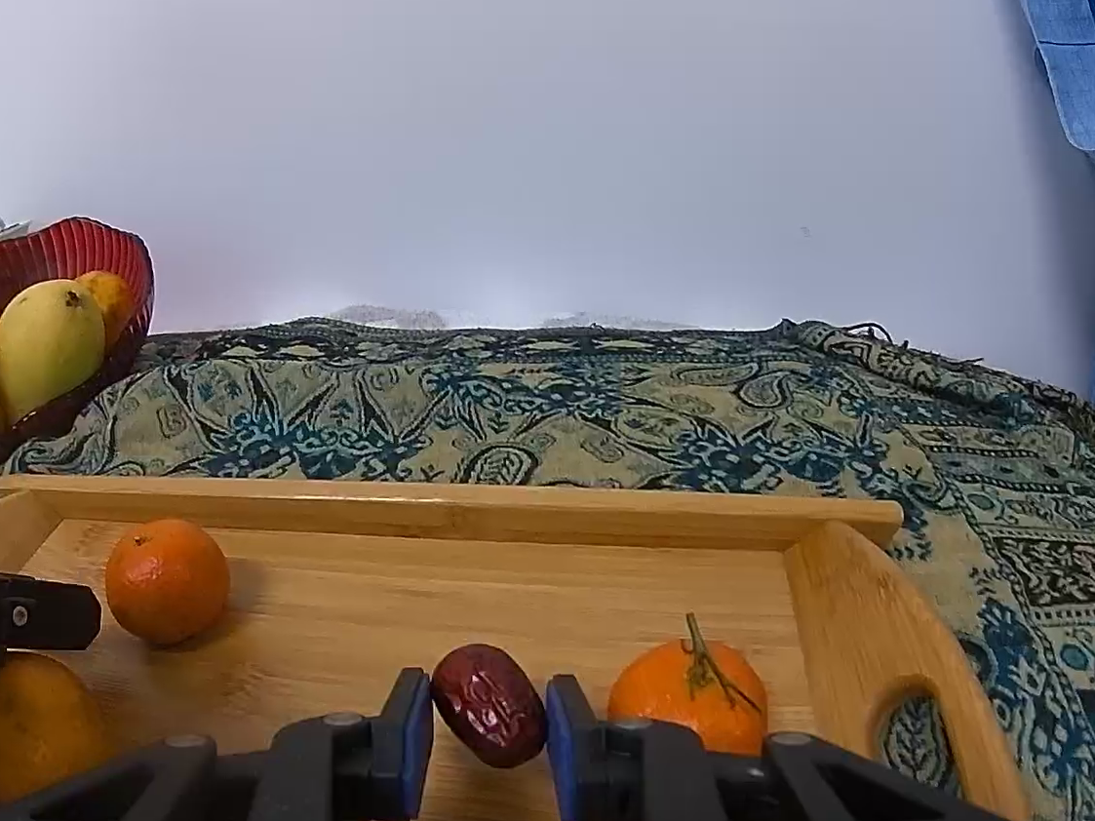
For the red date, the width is 0.7 inches.
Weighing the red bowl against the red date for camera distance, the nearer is the red date.
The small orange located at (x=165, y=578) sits 8.1 inches from the camera.
